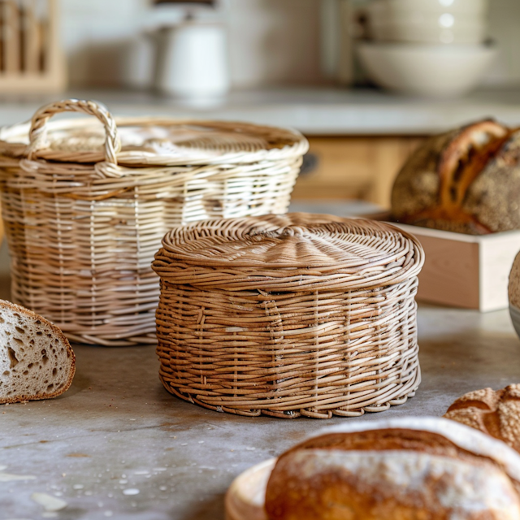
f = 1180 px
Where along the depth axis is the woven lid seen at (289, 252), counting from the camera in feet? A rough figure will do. 4 feet
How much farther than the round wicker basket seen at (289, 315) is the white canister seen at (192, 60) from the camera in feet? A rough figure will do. 4 feet
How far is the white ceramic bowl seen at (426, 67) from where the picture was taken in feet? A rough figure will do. 7 feet
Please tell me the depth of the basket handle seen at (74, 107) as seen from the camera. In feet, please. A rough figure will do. 4 feet
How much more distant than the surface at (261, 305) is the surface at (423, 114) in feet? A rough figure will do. 3 feet
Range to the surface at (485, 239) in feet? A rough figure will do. 4 feet
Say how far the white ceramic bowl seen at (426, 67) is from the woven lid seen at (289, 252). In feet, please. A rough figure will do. 4 feet
